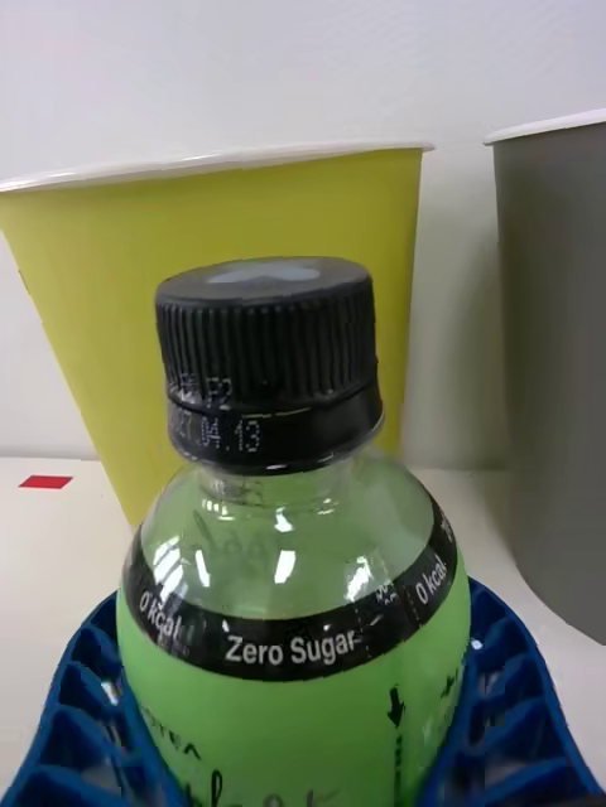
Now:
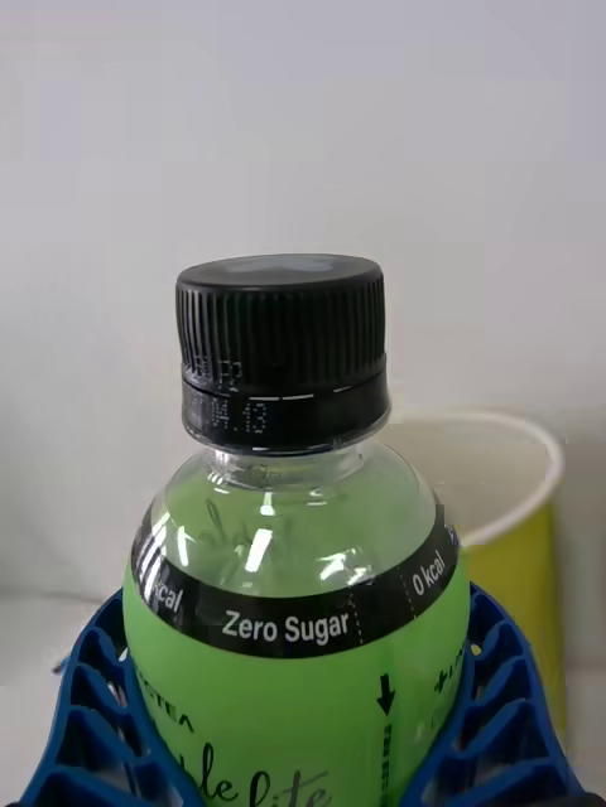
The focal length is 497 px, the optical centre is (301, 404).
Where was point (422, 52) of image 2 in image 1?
out of view
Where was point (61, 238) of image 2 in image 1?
out of view
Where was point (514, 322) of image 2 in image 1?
[394, 49]
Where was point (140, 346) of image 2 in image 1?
out of view
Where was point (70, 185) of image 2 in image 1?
out of view
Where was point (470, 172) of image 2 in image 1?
out of view
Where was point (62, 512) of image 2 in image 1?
out of view
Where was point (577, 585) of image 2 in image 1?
[419, 386]
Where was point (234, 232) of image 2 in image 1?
out of view
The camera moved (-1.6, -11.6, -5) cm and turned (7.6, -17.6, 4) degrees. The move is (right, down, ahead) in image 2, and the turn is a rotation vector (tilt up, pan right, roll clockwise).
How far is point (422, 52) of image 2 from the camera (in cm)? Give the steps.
Same point in image 1: out of view, so can't triangulate
Estimated depth: about 29.7 cm
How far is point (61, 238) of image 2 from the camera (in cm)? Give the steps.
Same point in image 1: out of view, so can't triangulate
Estimated depth: about 45.8 cm
